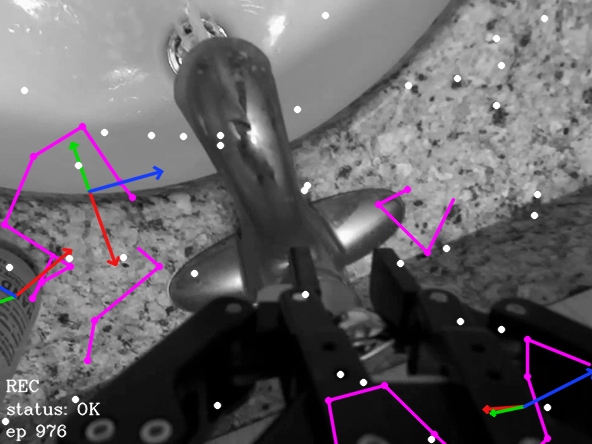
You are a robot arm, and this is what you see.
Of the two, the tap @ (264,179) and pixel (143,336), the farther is pixel (143,336).
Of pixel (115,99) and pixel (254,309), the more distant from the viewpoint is pixel (115,99).
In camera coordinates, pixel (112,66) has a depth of 0.242 metres.
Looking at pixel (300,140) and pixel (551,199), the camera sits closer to pixel (300,140).
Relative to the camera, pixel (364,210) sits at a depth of 0.279 metres.
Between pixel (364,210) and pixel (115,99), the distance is 0.160 metres.
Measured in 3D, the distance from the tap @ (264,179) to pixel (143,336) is 0.168 metres.
